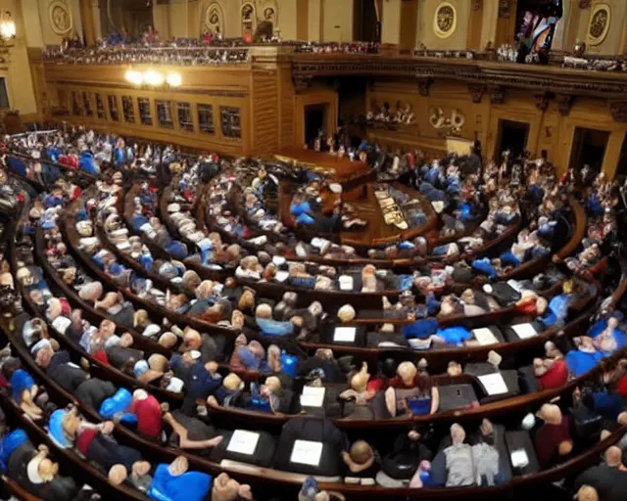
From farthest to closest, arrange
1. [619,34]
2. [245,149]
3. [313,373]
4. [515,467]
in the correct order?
[245,149] → [619,34] → [313,373] → [515,467]

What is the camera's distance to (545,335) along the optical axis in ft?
20.1

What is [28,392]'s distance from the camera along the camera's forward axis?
5.45 meters

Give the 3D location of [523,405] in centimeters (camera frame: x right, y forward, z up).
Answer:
(199, 516, -147)

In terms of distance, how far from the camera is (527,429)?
5.07 meters

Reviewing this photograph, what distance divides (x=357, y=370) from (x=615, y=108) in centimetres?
936

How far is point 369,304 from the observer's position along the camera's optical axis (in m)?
7.25

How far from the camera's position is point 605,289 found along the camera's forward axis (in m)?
7.77

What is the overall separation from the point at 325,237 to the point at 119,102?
12519 mm

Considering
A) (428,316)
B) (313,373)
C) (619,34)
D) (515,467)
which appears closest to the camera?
(515,467)

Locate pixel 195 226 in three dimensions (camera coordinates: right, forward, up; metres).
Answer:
(-2.17, 10.03, 0.44)

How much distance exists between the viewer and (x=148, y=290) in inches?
296

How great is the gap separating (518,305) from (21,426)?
5.58 meters

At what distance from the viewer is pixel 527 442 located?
4855 millimetres

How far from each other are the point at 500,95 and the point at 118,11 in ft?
63.5

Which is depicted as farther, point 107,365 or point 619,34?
point 619,34

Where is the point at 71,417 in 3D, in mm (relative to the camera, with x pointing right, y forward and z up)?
(-2192, 4934, -1510)

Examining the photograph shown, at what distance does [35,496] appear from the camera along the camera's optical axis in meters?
4.54

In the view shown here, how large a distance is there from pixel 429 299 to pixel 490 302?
753 millimetres

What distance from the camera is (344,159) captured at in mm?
14680

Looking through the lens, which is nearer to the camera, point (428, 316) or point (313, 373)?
point (313, 373)

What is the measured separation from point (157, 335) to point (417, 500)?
3.65m

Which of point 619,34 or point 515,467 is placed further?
point 619,34
